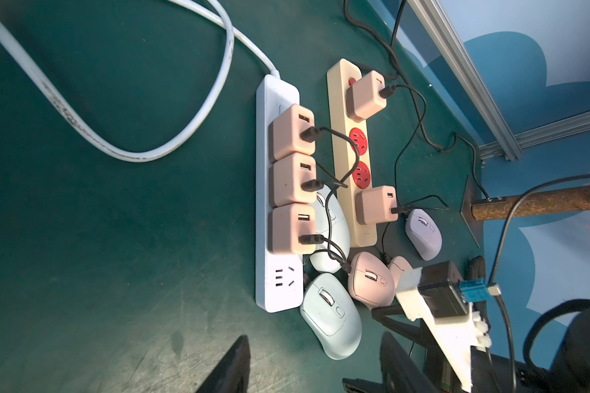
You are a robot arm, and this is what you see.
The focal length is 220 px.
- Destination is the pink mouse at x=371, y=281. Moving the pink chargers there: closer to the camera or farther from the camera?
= farther
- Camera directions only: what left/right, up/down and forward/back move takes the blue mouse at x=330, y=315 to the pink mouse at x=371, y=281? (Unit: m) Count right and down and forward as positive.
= (+0.054, -0.024, +0.037)
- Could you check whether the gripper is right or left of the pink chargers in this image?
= right
